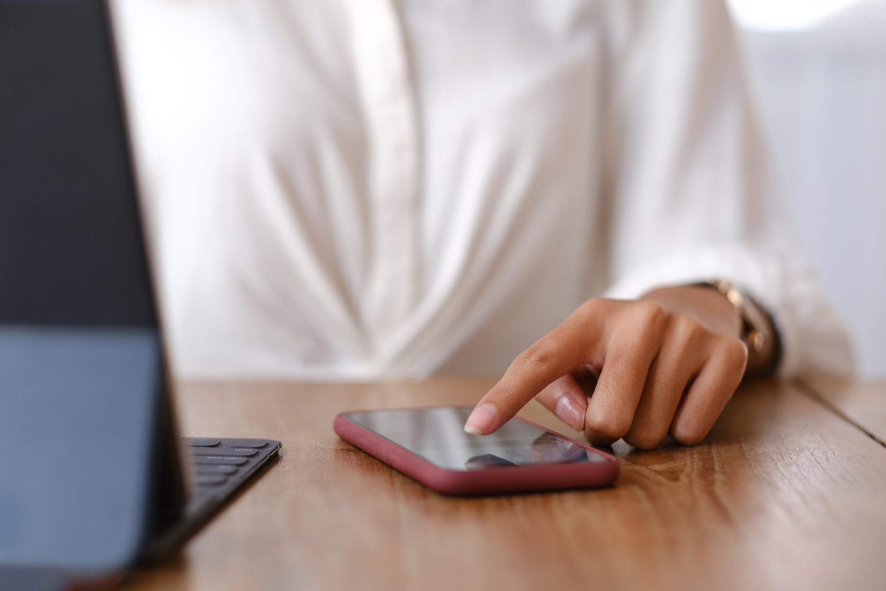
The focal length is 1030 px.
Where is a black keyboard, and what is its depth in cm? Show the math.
Pixel: (213, 483)
Edges: (147, 561), (248, 440)
Span in the image = √((248 − 147)² + (561 − 440)²) = 158 px
Real span ≈ 6.7 cm
Distance from the camera = focal length × real span ÷ span in the image = 1030 × 6.7 ÷ 158 = 43.7 cm
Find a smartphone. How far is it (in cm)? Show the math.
Pixel: (475, 455)
Edges: (334, 425), (616, 473)
Span in the image = √((616 − 334)² + (473 − 425)²) = 286 px
Real span ≈ 12.4 cm
Distance from the camera = focal length × real span ÷ span in the image = 1030 × 12.4 ÷ 286 = 44.7 cm
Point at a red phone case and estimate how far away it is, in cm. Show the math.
Pixel: (482, 477)
Edges: (336, 431), (612, 482)
Span in the image = √((612 − 336)² + (482 − 431)²) = 281 px
Real span ≈ 11.6 cm
Distance from the camera = focal length × real span ÷ span in the image = 1030 × 11.6 ÷ 281 = 42.5 cm
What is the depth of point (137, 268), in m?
0.344
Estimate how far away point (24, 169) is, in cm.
34.4
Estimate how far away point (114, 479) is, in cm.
34.1
